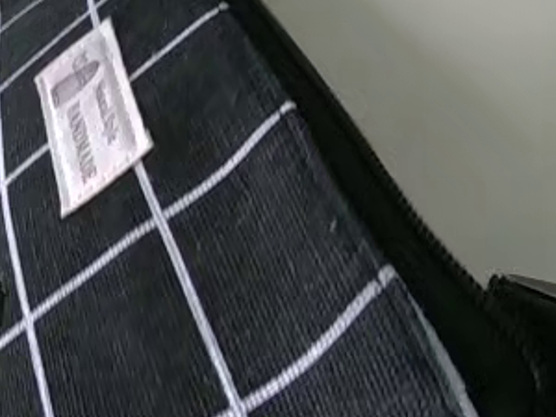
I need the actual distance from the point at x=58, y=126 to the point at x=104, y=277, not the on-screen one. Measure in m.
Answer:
0.049 meters
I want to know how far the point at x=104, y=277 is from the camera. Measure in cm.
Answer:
13.4 centimeters
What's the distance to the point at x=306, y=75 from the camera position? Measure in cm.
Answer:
13.6 centimeters
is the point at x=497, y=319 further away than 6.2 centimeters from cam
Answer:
yes
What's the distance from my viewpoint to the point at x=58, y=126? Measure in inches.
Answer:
6.5 inches
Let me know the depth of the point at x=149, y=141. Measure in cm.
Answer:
14.6 centimeters
